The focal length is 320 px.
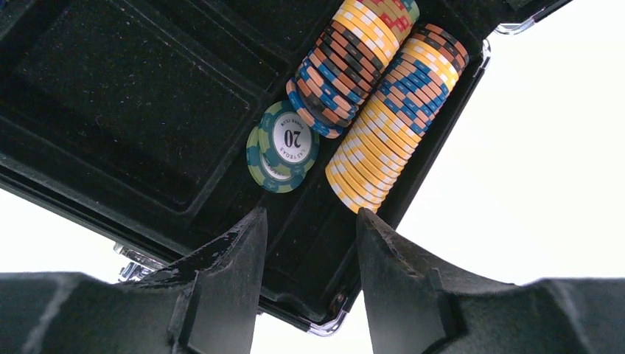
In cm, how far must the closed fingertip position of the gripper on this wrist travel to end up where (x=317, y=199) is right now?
2.8

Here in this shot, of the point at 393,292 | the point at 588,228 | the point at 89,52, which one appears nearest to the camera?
the point at 393,292

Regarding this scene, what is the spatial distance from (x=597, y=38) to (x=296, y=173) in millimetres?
330

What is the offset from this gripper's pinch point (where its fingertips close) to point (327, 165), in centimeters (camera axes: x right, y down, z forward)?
(0.9, -2.3, 2.9)

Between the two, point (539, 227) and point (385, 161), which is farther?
point (539, 227)

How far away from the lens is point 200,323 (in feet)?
0.20

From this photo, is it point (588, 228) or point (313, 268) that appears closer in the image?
point (313, 268)

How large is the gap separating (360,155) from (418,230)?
0.10m

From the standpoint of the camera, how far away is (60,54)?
0.14 meters

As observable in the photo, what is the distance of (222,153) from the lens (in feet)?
0.55

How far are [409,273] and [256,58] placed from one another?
0.14 meters

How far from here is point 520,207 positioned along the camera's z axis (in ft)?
0.92

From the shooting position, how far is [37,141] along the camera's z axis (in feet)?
0.41

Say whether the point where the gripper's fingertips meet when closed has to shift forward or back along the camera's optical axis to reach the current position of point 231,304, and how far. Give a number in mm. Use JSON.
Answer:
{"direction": "back", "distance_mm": 67}

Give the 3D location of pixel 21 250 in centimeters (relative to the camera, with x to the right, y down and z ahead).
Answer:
(-14.0, 3.5, 15.0)

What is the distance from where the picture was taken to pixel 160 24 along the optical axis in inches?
5.83

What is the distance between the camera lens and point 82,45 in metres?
0.14

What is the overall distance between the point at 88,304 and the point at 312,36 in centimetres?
16.1

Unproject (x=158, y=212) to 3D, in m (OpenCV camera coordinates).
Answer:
(-0.071, 0.016, 0.143)

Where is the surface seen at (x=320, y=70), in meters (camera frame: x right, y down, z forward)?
(0.002, -0.053, 0.157)

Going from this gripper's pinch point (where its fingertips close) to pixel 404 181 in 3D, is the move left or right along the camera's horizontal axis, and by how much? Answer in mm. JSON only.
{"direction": "right", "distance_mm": 54}

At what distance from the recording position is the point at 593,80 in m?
0.30

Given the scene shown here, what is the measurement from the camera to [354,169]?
0.17 meters

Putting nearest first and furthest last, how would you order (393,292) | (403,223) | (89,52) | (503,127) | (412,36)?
(393,292) → (89,52) → (412,36) → (403,223) → (503,127)

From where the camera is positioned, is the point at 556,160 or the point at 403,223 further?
the point at 556,160

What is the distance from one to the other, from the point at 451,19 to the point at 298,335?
0.713 feet

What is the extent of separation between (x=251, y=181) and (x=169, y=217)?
44 millimetres
